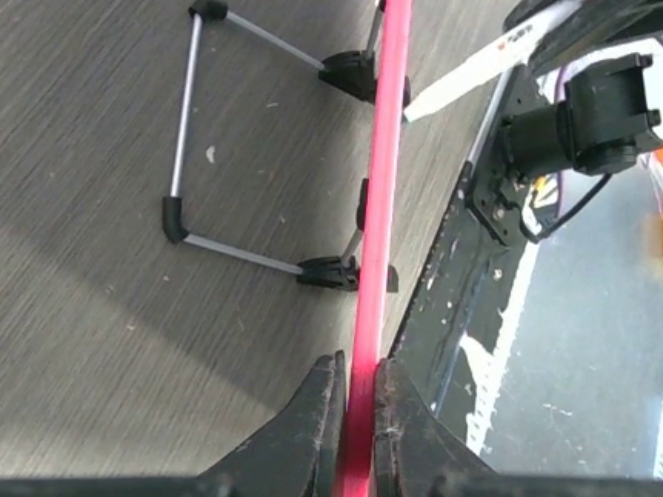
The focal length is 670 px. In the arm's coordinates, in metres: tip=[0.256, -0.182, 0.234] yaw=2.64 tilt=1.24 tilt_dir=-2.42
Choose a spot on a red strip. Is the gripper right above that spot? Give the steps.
Red strip: pixel (368, 333)
Going straight down, the gripper lands at: (19, 409)
Offset right in the picture: about -0.004 m
Offset up in the picture: about 0.007 m
Picture right, in the arm's axes = (cos(yaw), sin(yaw)) = (cos(2.64), sin(2.64)) = (-0.877, 0.481)
Picture up, in the arm's axes = (-sin(yaw), cos(yaw)) = (-0.481, -0.877)
Move = offset right * picture right + offset up * picture up = -0.004 * (-0.877, 0.481) + 0.007 * (-0.481, -0.877) = (0.000, -0.008) m
Target = tip + move = (0.256, -0.182) + (0.000, -0.008) = (0.256, -0.190) m
Length of the move = sqrt(0.000^2 + (-0.008)^2) = 0.008 m
Lined up (within 0.02 m)? 0.008 < 0.02, so yes
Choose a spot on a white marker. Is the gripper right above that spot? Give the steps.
White marker: pixel (513, 48)
Going straight down, the gripper lands at: (19, 409)
Offset right in the picture: about 0.083 m
Offset up in the picture: about 0.122 m
Picture right, in the arm's axes = (cos(yaw), sin(yaw)) = (cos(2.64), sin(2.64)) = (-0.877, 0.481)
Picture up, in the arm's axes = (-sin(yaw), cos(yaw)) = (-0.481, -0.877)
Move = offset right * picture right + offset up * picture up = 0.083 * (-0.877, 0.481) + 0.122 * (-0.481, -0.877) = (-0.131, -0.067) m
Target = tip + move = (0.256, -0.182) + (-0.131, -0.067) = (0.125, -0.249) m
Length of the move = sqrt((-0.131)^2 + (-0.067)^2) = 0.147 m
Lined up (within 0.02 m)? 0.147 >= 0.02, so no
